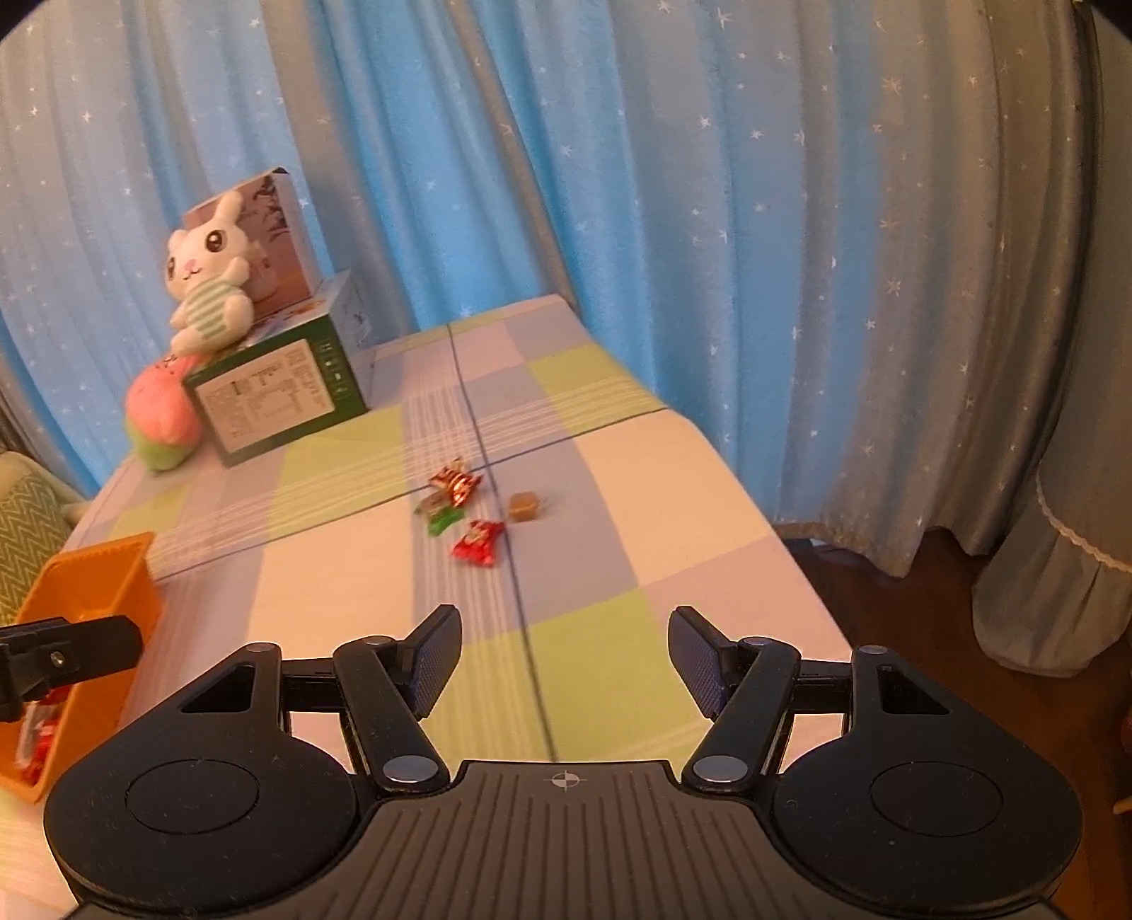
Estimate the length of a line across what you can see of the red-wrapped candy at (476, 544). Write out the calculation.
Actual span ≈ 3.1 cm
Opposite edges: (472, 562), (483, 520)
Apparent span = sqrt((483 - 472)^2 + (562 - 520)^2) = 43 px
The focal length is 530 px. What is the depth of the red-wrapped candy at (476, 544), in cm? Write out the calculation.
Distance = focal length * actual span / apparent span = 530 * 3.1 / 43 = 38.2 cm
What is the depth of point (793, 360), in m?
0.909
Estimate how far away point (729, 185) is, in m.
0.666
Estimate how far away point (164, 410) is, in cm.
52.9
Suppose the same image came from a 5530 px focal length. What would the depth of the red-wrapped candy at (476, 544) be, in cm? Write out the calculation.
Distance = focal length * actual span / apparent span = 5530 * 3.1 / 43 = 398.7 cm
